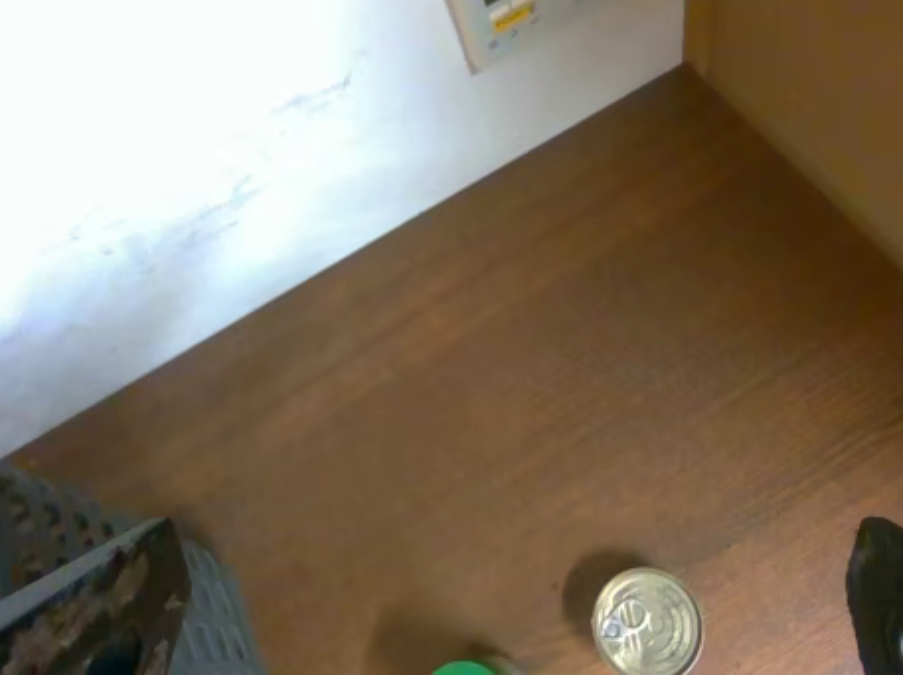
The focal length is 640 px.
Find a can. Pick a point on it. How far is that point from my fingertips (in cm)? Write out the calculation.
Where the fingertips would meet: at (520, 552), depth ≈ 9.5 cm
Can: at (649, 618), depth ≈ 44.3 cm
Forward = object depth - fingertip depth = 44.3 - 9.5 = 34.8 cm
Right of the fingertips ≈ 8.8 cm
Down from the fingertips ≈ 17.4 cm
Straight-line distance = sqrt(forward^2 + right^2 + down^2) = sqrt(34.8^2 + 8.8^2 + 17.4^2) = 39.9 cm
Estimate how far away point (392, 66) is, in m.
0.513
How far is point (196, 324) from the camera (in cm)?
62.8
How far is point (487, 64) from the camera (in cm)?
55.3
